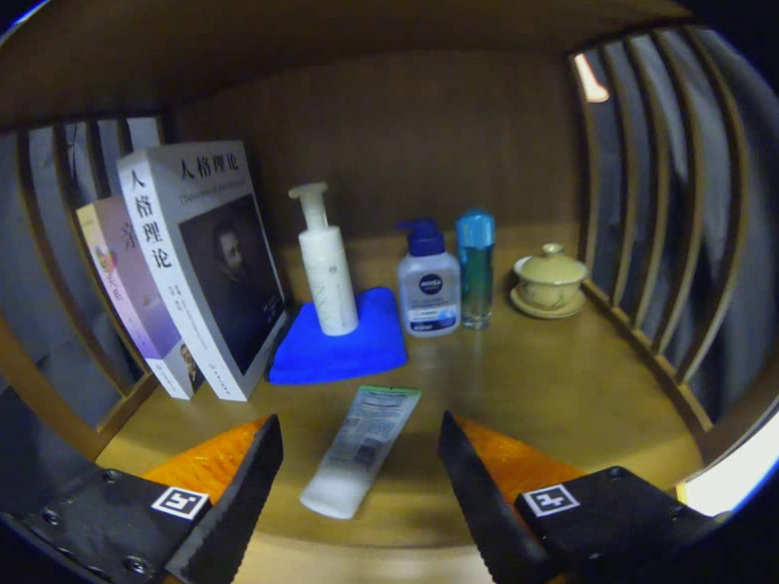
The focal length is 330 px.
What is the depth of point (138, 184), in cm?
17.6
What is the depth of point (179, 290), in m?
0.22
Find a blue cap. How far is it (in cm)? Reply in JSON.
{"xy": [474, 227], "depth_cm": 25.2}
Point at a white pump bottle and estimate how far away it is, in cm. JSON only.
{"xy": [320, 237], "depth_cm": 27.4}
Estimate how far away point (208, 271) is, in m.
0.24
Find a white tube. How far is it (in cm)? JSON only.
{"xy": [382, 406], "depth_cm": 24.5}
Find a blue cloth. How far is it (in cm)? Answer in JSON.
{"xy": [320, 358], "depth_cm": 28.1}
